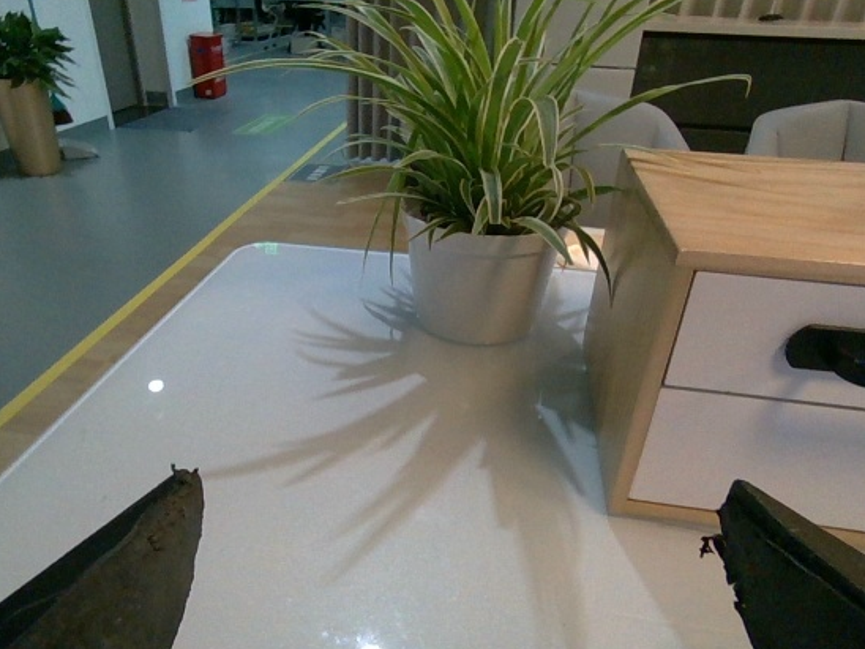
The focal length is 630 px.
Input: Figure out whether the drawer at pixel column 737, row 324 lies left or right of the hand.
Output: right
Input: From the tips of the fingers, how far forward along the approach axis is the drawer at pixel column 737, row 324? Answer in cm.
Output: 25.9 centimetres
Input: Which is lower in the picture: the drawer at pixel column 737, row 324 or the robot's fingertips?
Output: the robot's fingertips
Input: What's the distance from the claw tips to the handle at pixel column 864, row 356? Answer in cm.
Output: 35.8 centimetres
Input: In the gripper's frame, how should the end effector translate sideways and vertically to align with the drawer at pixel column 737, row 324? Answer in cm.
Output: 19.5 centimetres to the right and 9.7 centimetres down
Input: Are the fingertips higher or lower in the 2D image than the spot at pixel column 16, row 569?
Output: higher
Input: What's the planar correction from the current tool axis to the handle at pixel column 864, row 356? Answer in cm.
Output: 25.4 centimetres to the right and 10.3 centimetres down
